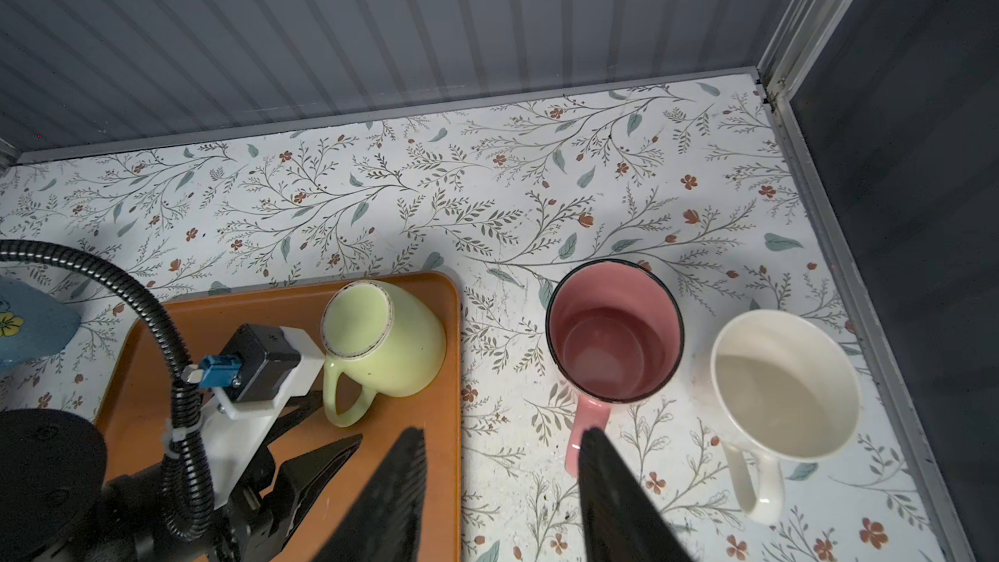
Q: From the camera's view, does the white mug at (753, 412) add to the count of things on the gripper's left side?
A: no
Q: If a tool must reach the yellow-green mug at (383, 335) from the side facing the pink mug at (612, 316), is that right or left, from the camera's view?
A: right
Q: If a cover slid in from the right edge of the image, would the yellow-green mug at (383, 335) be hidden after or before the pink mug at (612, 316)?
A: after
Q: If you spun the picture half a turn, which of the white mug at (753, 412) or the pink mug at (612, 316) would sit higher in the frame?
A: the white mug
